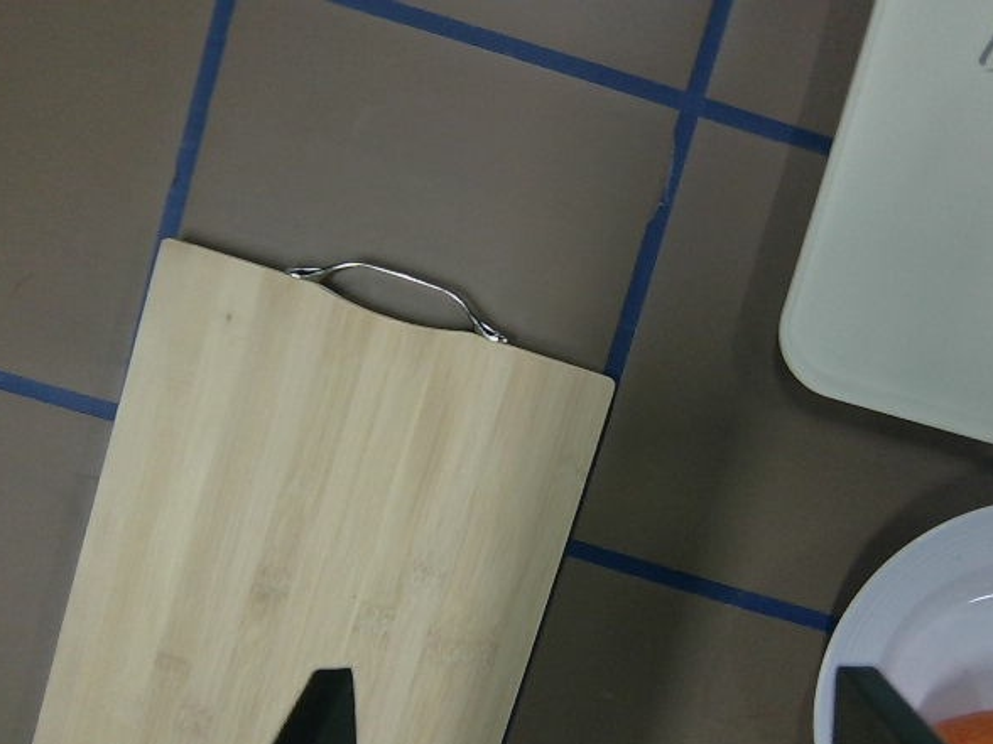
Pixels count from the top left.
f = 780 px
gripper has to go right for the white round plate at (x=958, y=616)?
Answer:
Yes
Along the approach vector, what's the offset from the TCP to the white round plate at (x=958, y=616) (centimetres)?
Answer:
25.2cm
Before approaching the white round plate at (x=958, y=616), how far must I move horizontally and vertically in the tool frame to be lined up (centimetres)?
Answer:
Right by 22.0cm, then down by 8.2cm
